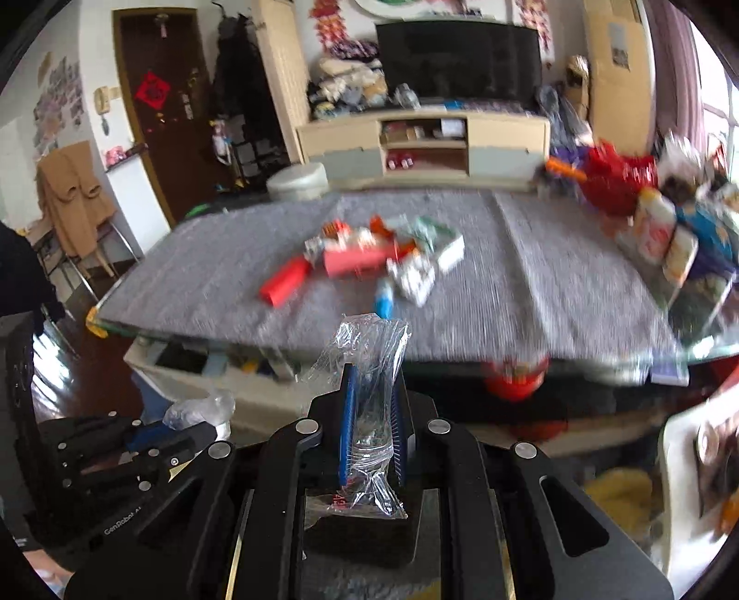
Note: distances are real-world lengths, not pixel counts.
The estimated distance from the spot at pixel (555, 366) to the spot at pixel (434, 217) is 31 centimetres.
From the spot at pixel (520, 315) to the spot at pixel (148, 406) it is 91 centimetres.
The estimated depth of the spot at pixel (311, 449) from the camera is 7 centimetres.
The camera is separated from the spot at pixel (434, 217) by 45 centimetres.
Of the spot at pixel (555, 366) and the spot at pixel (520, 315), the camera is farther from the spot at pixel (520, 315).
